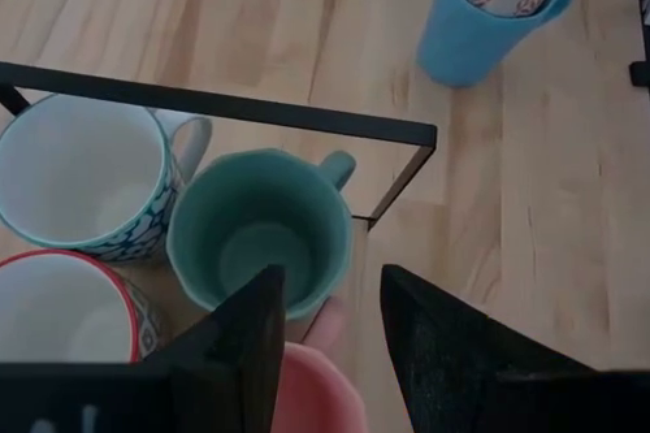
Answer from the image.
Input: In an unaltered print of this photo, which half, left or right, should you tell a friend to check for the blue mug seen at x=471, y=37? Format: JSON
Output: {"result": "right"}
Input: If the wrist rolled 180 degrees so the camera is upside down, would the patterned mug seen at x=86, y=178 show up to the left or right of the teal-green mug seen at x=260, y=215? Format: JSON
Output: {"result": "right"}
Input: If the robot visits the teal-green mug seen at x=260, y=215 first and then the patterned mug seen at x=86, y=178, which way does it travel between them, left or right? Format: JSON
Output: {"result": "left"}
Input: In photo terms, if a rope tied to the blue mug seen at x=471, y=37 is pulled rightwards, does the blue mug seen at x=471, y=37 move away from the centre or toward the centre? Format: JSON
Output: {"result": "away from the centre"}
